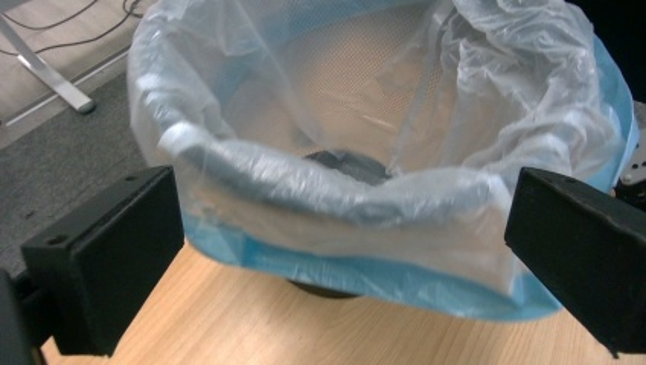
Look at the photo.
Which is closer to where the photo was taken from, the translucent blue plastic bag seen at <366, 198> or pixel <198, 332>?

translucent blue plastic bag seen at <366, 198>

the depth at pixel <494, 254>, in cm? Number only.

13.6

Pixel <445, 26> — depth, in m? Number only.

0.242

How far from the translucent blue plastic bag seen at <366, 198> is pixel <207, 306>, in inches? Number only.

12.0

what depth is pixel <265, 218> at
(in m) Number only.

0.138

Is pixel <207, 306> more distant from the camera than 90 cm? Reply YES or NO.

NO

